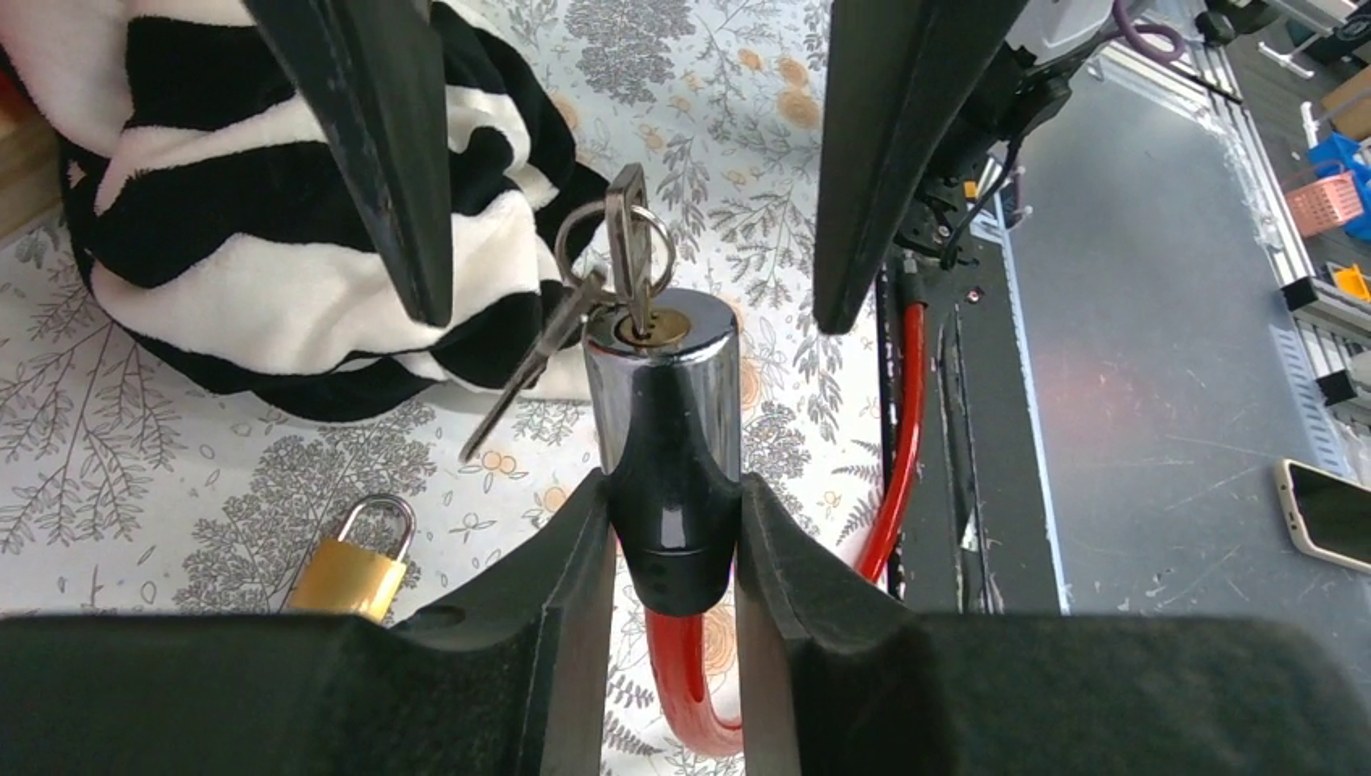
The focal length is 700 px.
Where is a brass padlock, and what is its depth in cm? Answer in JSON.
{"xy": [350, 581], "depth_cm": 28.8}
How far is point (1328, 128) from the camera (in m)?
3.50
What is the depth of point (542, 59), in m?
0.47
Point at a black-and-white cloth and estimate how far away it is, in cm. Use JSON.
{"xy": [225, 257], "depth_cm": 25.2}
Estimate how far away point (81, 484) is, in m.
0.28
